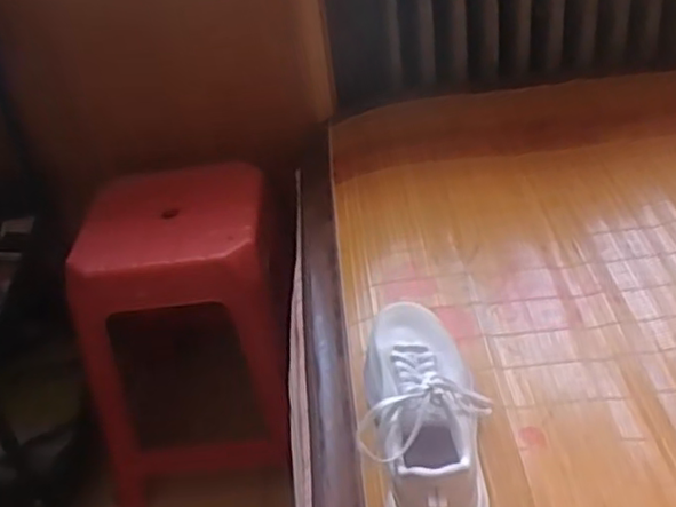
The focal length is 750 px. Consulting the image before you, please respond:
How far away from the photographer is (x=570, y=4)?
145.0 centimetres

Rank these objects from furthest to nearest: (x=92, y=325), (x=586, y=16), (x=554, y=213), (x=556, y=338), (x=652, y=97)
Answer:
(x=586, y=16) > (x=652, y=97) > (x=92, y=325) > (x=554, y=213) > (x=556, y=338)

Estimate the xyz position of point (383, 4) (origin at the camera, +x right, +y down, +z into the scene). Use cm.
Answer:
(8.4, -45.6, 137.4)

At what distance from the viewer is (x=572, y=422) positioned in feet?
2.37

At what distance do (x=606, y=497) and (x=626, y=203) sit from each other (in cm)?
47.6

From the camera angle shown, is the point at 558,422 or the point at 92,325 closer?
the point at 558,422

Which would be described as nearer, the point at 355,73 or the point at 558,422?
the point at 558,422

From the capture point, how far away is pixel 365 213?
1045 mm

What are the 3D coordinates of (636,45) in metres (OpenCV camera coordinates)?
(0.596, -0.416, 1.493)

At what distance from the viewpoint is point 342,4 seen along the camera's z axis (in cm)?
133.7

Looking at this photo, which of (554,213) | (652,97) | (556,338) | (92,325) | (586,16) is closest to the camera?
(556,338)

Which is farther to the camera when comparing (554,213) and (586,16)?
(586,16)

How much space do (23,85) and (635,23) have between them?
1165 millimetres

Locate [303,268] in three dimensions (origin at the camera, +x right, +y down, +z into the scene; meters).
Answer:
(-0.046, 0.020, 1.018)

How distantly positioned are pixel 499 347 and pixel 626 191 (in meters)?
0.36

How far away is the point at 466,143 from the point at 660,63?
0.61 metres

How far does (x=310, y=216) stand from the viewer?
3.615 feet

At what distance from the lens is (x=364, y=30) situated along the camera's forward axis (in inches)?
54.36

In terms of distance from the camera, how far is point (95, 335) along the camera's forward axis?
115.7 cm

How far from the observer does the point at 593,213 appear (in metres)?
1.00

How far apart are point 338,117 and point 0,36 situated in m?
0.60

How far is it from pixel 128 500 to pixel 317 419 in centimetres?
74.3

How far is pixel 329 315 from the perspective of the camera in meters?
0.91
